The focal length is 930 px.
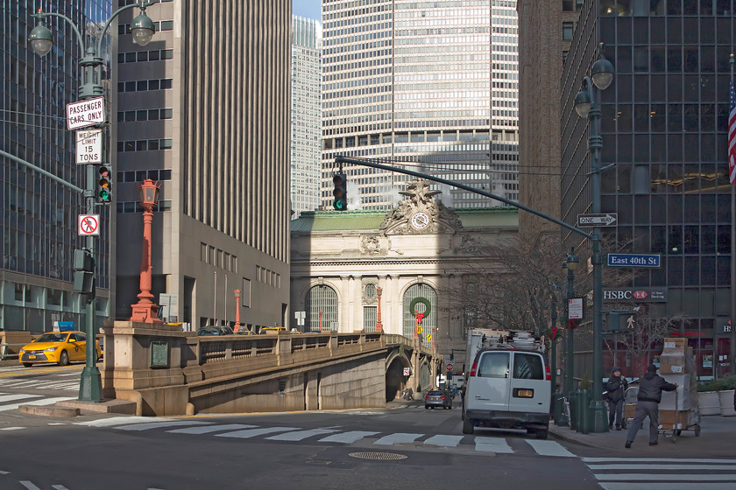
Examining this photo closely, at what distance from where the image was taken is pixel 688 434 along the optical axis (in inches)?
862

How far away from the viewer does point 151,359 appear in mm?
23297

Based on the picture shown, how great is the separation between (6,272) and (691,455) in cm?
5579

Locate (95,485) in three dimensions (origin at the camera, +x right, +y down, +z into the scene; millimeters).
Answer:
(-3207, 2835, 10945)

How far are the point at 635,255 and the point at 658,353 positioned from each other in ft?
128

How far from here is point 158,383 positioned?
23625 mm

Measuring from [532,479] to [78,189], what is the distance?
15.6m

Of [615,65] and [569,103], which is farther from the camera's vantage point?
[569,103]

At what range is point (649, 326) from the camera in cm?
5556

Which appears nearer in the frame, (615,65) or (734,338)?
(734,338)

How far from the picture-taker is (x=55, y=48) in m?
71.5

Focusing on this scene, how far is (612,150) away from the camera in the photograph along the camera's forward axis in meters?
61.2

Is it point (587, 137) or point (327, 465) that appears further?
point (587, 137)

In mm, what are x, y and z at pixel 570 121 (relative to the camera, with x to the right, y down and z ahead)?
(15358, -9387, 70312)

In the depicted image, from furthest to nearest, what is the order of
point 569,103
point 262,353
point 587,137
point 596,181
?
point 569,103
point 587,137
point 262,353
point 596,181

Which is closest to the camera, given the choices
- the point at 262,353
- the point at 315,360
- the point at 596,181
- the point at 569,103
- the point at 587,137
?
the point at 596,181

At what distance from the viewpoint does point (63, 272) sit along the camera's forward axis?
73.6 metres

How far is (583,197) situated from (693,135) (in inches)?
321

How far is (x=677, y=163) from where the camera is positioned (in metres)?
60.8

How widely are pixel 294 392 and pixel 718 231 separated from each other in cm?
3442

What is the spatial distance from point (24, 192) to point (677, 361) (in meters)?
56.8

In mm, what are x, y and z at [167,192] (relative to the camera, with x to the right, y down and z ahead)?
(-16398, -4342, 76062)

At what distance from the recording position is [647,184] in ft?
200
